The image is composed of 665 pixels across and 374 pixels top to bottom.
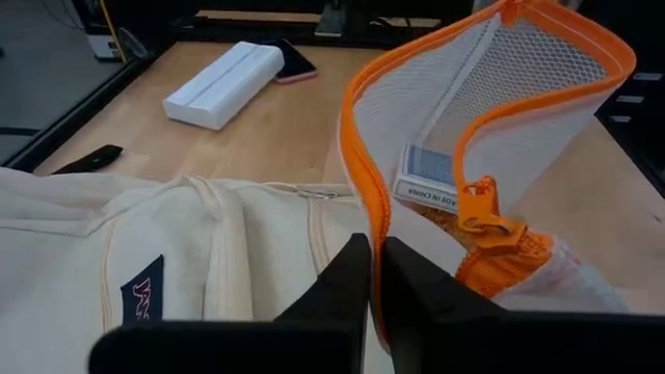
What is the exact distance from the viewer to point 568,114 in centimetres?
15.5

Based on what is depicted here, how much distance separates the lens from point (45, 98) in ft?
8.218

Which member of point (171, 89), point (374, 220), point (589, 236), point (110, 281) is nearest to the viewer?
point (374, 220)

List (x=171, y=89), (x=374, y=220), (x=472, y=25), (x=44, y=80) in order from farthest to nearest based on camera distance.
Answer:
(x=44, y=80) → (x=171, y=89) → (x=472, y=25) → (x=374, y=220)

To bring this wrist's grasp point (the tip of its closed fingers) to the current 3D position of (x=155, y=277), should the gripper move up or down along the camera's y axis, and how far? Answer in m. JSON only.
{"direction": "down", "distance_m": 0.033}

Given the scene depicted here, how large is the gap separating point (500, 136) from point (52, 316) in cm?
30.4

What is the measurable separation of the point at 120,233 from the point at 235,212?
84 mm

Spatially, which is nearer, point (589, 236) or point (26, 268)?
point (26, 268)

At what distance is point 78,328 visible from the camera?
22.1 cm

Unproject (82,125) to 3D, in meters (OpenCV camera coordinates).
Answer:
(-0.357, -0.092, 0.471)

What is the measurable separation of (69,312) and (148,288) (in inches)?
3.23

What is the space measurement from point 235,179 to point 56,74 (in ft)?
11.102

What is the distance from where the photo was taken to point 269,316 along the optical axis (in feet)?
0.639

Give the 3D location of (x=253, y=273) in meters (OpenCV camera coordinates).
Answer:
(-0.051, 0.052, 0.209)

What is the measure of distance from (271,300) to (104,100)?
489 mm

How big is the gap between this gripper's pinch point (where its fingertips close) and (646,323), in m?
0.079

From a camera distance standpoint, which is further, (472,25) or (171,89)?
(171,89)

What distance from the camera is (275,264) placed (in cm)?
21.1

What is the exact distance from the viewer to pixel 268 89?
1.775 ft

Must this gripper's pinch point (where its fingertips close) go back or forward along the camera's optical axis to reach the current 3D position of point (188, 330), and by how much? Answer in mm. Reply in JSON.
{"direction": "back", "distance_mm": 76}

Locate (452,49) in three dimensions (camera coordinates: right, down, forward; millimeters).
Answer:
(52, -62, 147)

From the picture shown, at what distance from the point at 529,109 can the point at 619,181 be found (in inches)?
13.51

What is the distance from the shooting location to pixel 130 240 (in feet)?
0.711

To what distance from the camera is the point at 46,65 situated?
9.394ft

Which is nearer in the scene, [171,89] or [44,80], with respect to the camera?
[171,89]

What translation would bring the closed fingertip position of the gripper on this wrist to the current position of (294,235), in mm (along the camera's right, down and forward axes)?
(-36, 10, 108)

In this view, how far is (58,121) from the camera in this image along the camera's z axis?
17.70 inches
